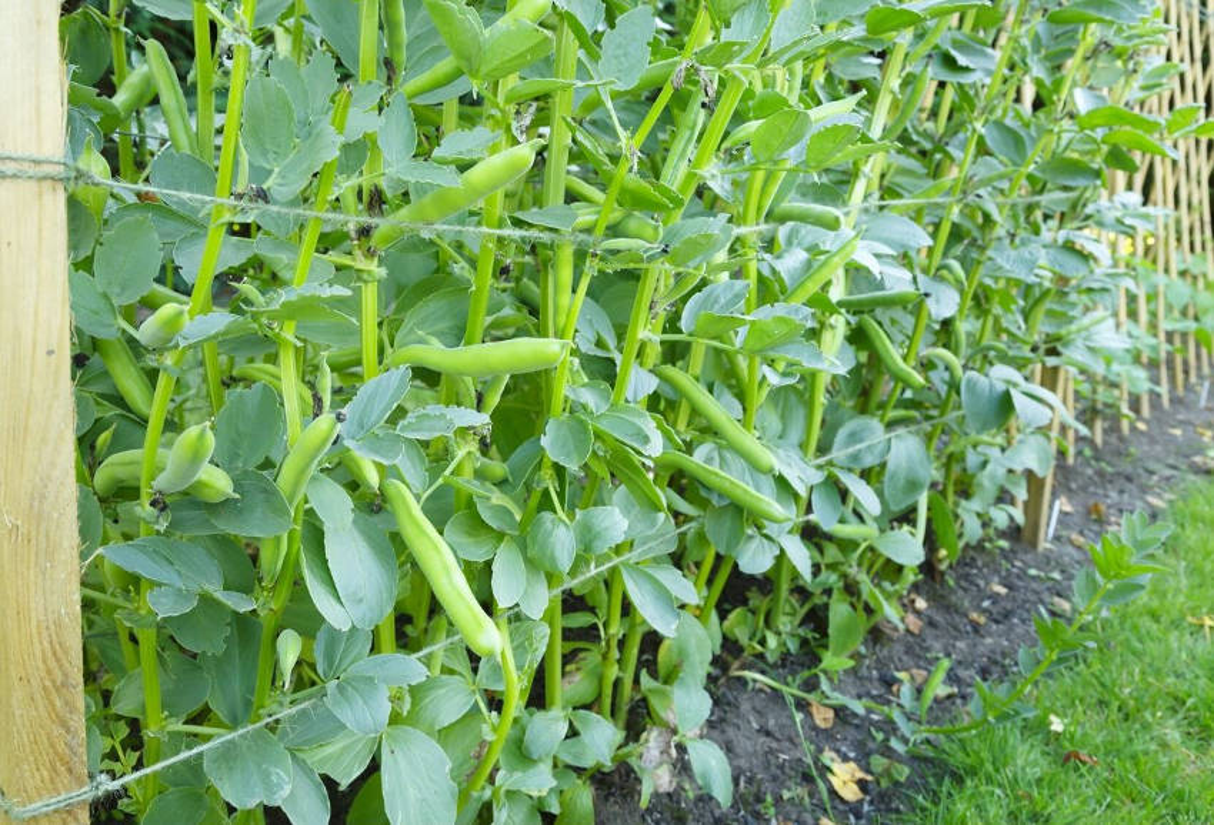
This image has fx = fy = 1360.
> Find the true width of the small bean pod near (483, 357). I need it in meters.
0.023 meters
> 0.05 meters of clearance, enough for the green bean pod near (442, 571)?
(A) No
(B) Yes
B
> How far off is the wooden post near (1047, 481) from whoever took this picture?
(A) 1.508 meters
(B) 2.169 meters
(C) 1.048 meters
B
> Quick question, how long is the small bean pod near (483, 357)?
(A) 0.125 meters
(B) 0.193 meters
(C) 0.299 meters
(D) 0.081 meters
A
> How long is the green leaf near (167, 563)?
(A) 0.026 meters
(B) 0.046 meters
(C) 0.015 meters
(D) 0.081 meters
D
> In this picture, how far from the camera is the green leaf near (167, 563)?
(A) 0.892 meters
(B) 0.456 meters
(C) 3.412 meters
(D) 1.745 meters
A
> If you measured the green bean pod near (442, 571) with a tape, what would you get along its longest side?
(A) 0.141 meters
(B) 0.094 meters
A
